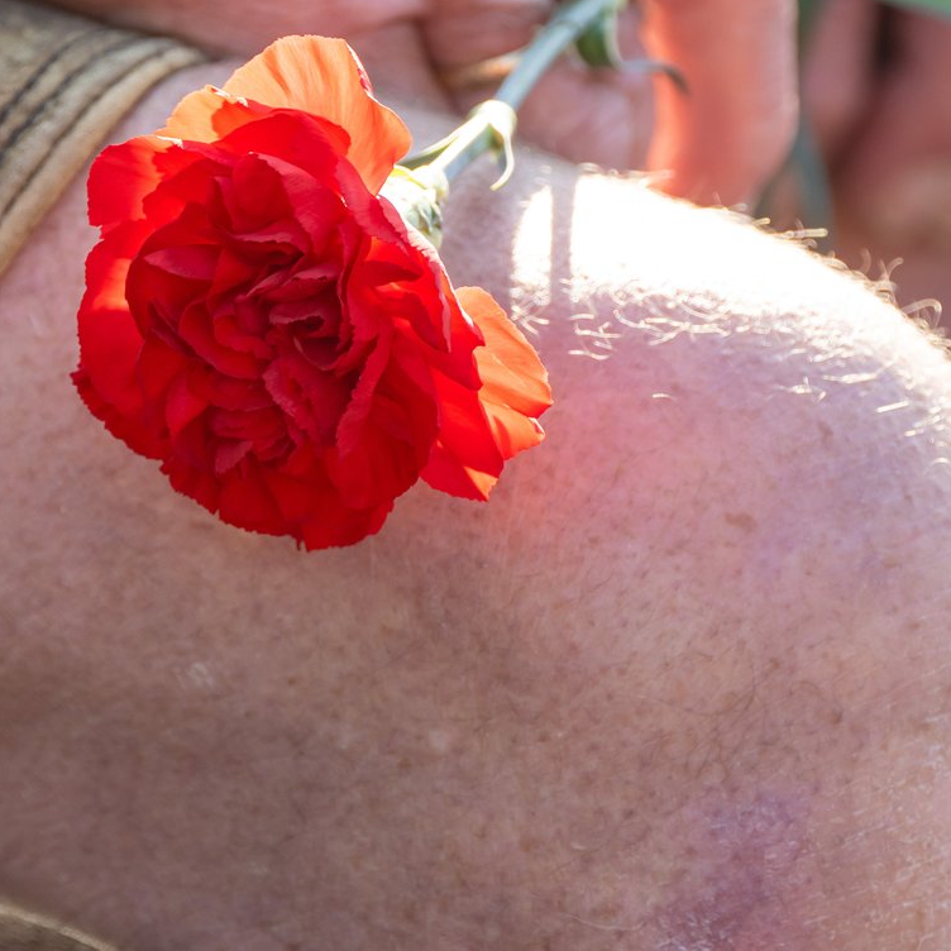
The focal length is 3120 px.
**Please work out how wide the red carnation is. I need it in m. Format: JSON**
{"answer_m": 0.060}

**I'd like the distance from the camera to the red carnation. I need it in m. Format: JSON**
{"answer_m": 0.418}

